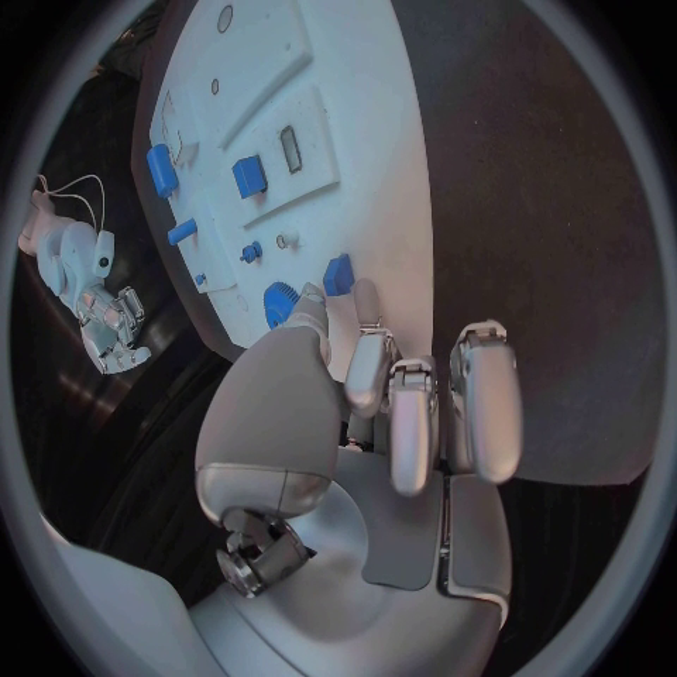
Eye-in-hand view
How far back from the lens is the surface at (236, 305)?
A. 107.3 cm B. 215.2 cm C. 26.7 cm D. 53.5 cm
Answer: C. 26.7 cm
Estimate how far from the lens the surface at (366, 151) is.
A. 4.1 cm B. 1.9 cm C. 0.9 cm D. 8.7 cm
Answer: D. 8.7 cm
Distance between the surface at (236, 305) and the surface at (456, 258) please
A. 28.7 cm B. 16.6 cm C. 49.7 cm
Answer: A. 28.7 cm
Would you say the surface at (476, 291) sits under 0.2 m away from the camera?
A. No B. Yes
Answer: B. Yes
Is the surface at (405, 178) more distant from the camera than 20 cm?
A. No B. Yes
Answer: A. No
